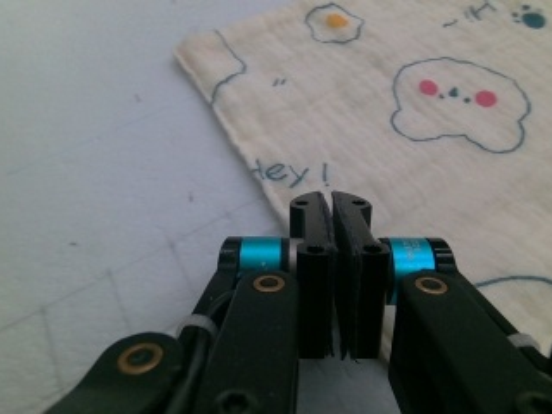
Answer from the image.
Q: If you measured from the camera, would the spot at (338, 38) or the spot at (178, 318) be closer?
A: The spot at (178, 318).
Q: So how far is the spot at (338, 38) from the spot at (440, 23)? Use millimeters.
A: 52mm.
Q: Compute the depth of the spot at (54, 76) in camera coordinates. Use millimeters.
A: 168mm.
